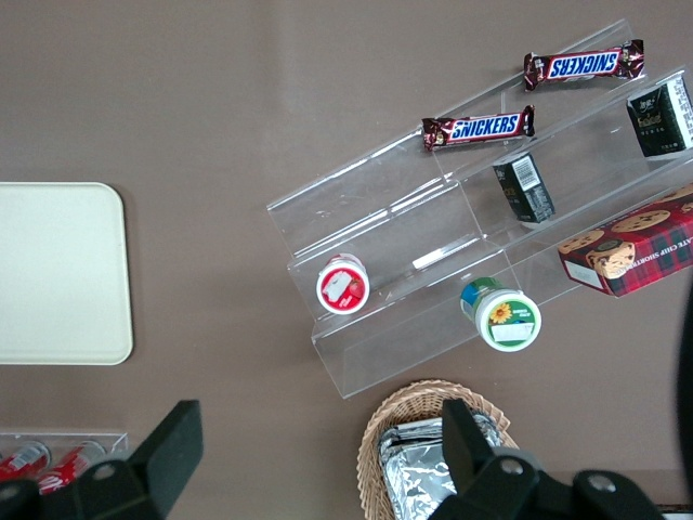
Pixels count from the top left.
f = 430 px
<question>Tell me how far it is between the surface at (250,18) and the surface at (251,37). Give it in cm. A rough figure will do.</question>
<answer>2</answer>
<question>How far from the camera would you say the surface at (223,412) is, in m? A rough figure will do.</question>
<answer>0.62</answer>
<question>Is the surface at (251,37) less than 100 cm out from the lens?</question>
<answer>yes</answer>
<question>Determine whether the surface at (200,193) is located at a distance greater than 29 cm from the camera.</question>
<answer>yes</answer>
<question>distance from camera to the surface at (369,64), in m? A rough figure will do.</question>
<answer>0.54</answer>
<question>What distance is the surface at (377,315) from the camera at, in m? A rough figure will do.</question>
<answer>0.59</answer>
